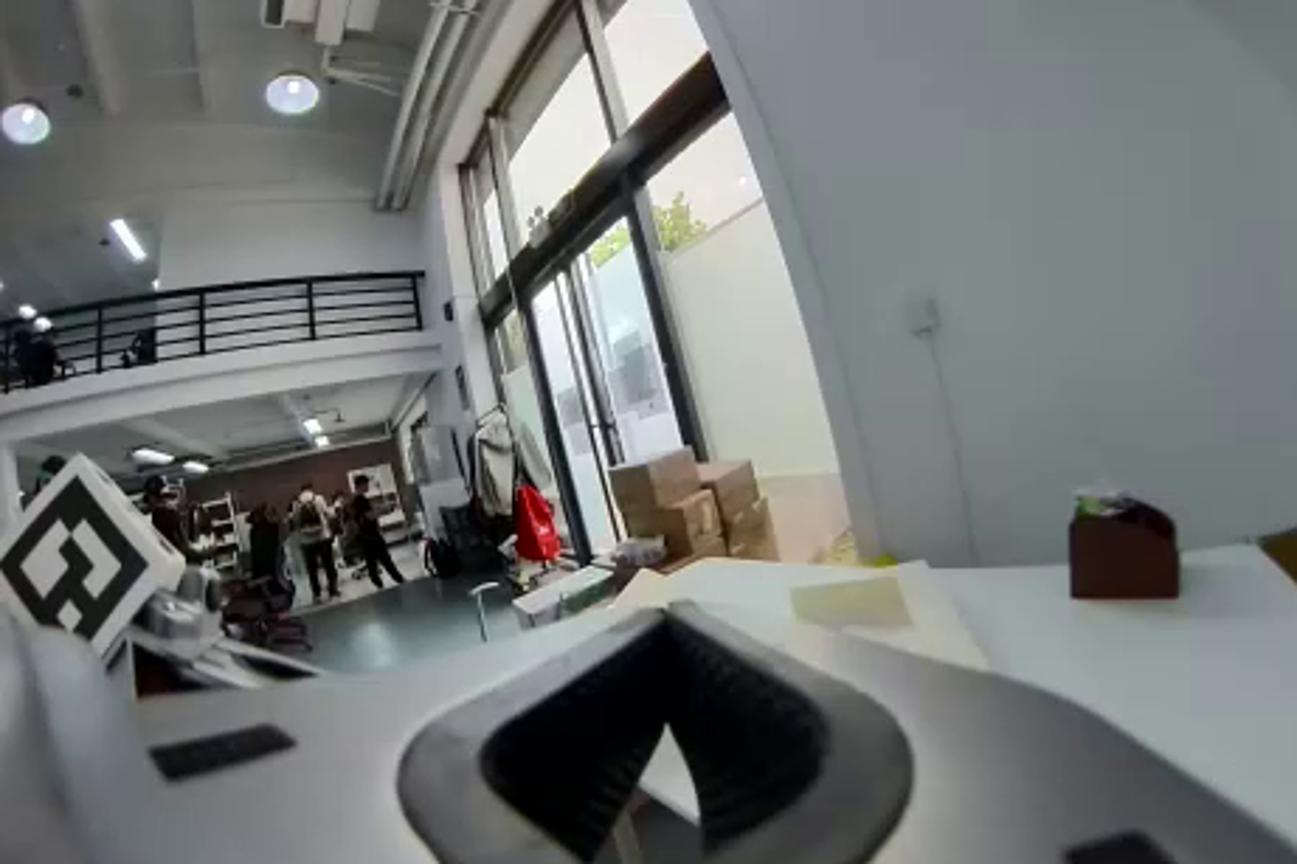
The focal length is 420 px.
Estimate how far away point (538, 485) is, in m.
3.29
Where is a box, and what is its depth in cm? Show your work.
Pixel: (659, 482)
Edge pixels: (614, 494), (695, 471)
Apparent size = √((695 − 614)² + (494 − 471)²) = 84 px
Physical size ≈ 30.7 cm
Depth = focal length × physical size ÷ apparent size = 420 × 30.7 ÷ 84 = 153.5 cm
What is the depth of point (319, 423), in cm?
435.1
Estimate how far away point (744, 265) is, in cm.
190.3
